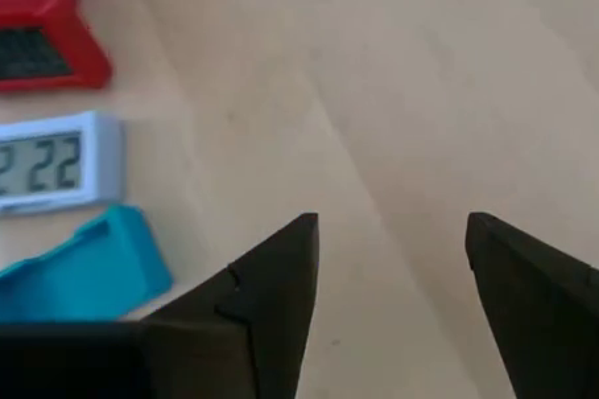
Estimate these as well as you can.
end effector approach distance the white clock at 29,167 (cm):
5.5
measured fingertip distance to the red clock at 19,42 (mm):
160
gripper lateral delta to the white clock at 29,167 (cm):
13.6 to the left
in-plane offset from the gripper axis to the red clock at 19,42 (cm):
13.9 to the left, 4.0 up
